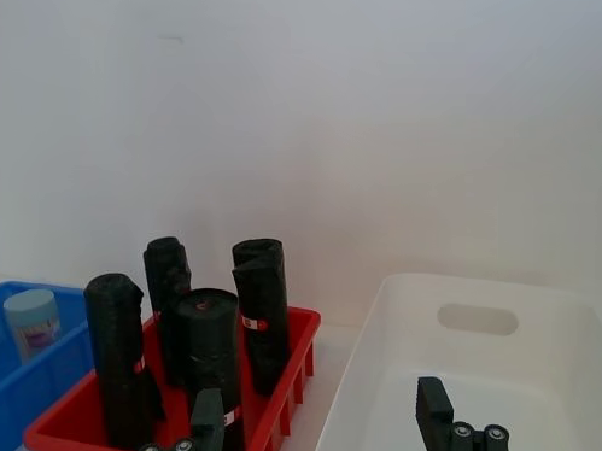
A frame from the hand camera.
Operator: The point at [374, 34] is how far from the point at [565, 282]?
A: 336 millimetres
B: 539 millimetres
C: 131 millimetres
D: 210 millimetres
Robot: A: 336 millimetres
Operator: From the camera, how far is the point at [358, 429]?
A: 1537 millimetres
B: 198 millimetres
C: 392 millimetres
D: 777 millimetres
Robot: C: 392 millimetres
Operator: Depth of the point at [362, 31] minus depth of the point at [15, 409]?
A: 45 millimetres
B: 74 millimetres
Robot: B: 74 millimetres
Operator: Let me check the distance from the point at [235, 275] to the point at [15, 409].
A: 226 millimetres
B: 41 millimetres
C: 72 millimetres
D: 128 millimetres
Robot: A: 226 millimetres
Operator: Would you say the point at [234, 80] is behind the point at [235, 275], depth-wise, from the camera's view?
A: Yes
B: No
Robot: A: Yes
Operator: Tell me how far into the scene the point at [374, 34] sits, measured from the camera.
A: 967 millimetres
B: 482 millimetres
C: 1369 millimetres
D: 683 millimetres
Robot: B: 482 millimetres
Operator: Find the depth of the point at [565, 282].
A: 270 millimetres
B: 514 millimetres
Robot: B: 514 millimetres
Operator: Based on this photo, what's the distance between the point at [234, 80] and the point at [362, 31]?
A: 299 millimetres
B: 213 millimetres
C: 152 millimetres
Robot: C: 152 millimetres
